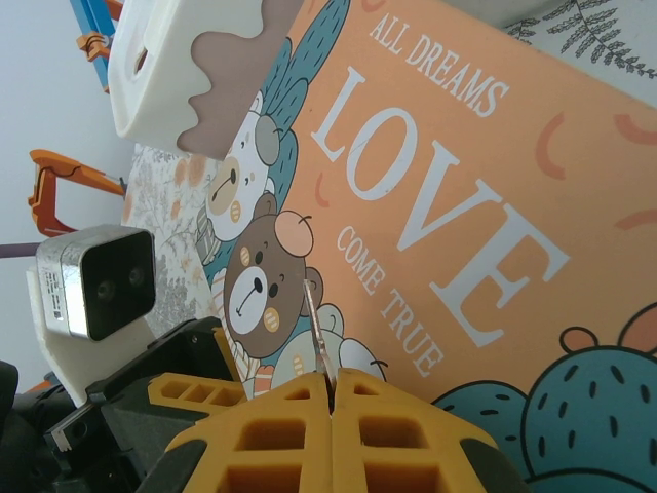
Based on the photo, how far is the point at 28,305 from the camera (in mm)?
566

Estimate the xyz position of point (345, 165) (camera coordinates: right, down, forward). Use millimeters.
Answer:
(5, -23, 117)

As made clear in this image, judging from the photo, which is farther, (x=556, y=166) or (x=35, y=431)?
(x=35, y=431)

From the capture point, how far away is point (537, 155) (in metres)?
0.08

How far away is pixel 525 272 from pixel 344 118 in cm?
7.0

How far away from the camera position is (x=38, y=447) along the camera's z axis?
0.627ft

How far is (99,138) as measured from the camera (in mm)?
595

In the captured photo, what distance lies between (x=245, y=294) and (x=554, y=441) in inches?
4.34

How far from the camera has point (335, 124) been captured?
12.4cm

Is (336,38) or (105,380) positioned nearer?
(336,38)

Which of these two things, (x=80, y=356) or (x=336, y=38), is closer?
(x=336, y=38)

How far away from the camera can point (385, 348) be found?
0.10m

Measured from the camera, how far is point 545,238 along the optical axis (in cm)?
7.3

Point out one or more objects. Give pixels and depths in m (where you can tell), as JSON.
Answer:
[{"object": "box lid", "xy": [441, 195], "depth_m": 0.091}, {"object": "key", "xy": [316, 331]}]

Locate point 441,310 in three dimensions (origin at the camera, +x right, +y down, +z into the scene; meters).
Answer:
(0.024, 0.014, 0.087)

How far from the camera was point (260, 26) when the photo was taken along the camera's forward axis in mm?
224

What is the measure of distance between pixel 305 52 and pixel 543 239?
0.11 metres

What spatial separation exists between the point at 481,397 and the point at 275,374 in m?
0.07
